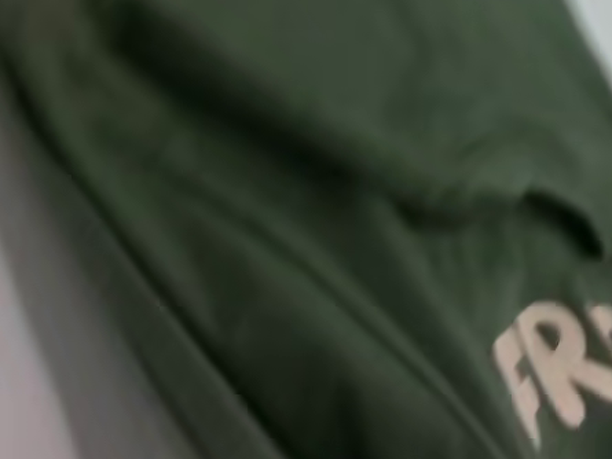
farther from viewpoint the point at (444, 55) vs the point at (526, 70) ... The point at (526, 70)
the point at (541, 129) z-depth ... 18.5 in
depth of the point at (438, 221) ... 14.0 in
camera-to-point at (590, 201) distance ... 18.6 in
the point at (341, 30) camera range ... 14.3 in
